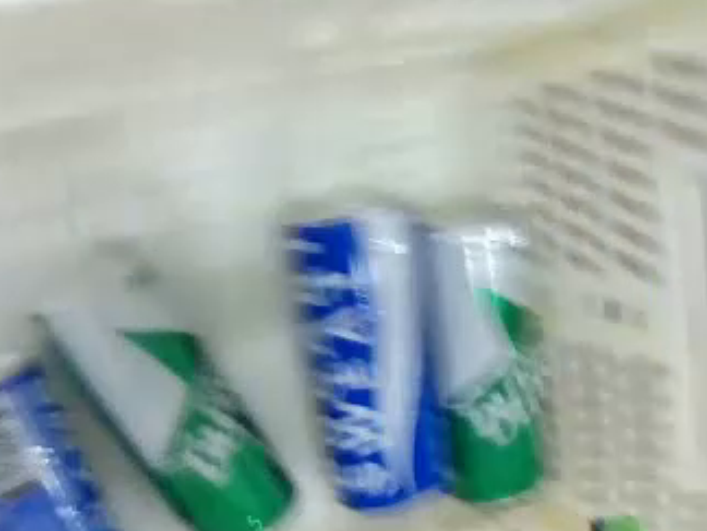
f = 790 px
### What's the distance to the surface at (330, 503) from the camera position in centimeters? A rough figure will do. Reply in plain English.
The surface at (330, 503) has a depth from the camera of 36 cm.

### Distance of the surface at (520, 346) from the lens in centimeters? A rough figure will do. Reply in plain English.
Measured from the camera, the surface at (520, 346) is 33 cm away.

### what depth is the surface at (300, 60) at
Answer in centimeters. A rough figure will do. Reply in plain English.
In camera coordinates, the surface at (300, 60) has a depth of 28 cm.

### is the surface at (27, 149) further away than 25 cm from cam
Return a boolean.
True

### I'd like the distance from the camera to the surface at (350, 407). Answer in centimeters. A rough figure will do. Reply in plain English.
The depth of the surface at (350, 407) is 32 cm.

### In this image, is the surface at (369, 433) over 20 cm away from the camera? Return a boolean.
True

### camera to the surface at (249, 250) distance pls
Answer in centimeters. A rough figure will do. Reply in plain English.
Looking through the camera, the surface at (249, 250) is about 34 cm away.

